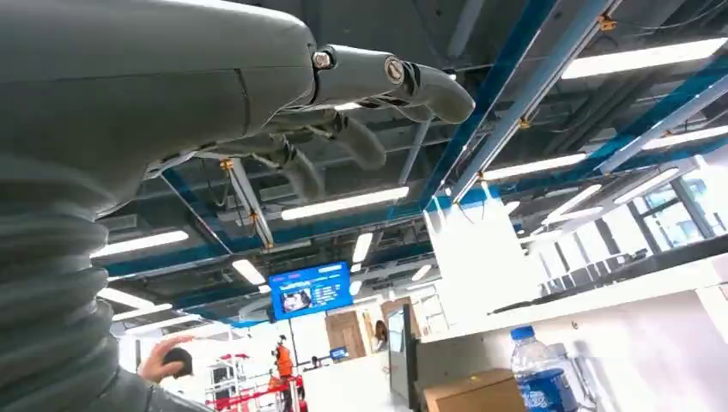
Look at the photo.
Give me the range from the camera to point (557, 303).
15.5 inches.
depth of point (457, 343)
42.6 inches.
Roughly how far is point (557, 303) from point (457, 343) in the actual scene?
29.7 inches.
